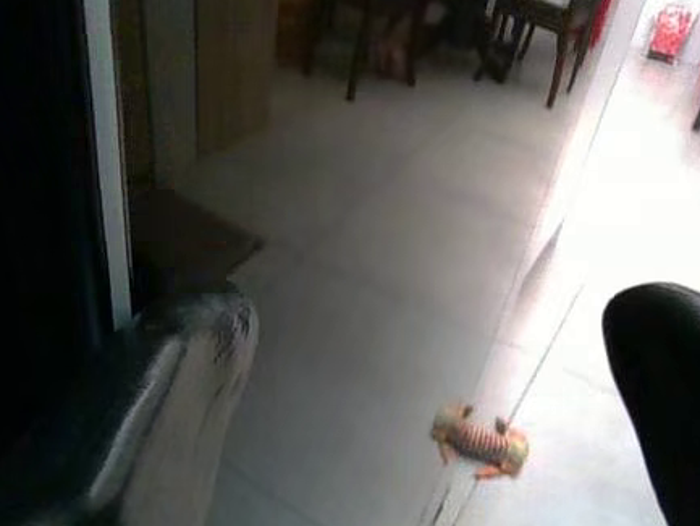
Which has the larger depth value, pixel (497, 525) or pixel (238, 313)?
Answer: In terms of distance to the camera, between pixel (497, 525) and pixel (238, 313) the larger belongs to pixel (497, 525).
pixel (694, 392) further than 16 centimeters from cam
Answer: no
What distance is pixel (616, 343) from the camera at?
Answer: The camera is separated from pixel (616, 343) by 9.9 centimeters.
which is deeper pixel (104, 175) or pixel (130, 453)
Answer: Of pixel (104, 175) and pixel (130, 453), the camera is farther from pixel (104, 175).
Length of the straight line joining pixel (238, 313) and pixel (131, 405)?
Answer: Straight-line distance, pixel (238, 313) to pixel (131, 405): 2.8 centimeters.
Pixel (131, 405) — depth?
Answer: Looking through the camera, pixel (131, 405) is about 6.6 centimeters away.
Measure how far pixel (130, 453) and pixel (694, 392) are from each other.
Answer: A string stretched from pixel (130, 453) to pixel (694, 392) would measure 6.4 centimeters.
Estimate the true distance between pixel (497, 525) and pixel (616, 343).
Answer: The distance separating pixel (497, 525) and pixel (616, 343) is roughly 93.8 centimeters.
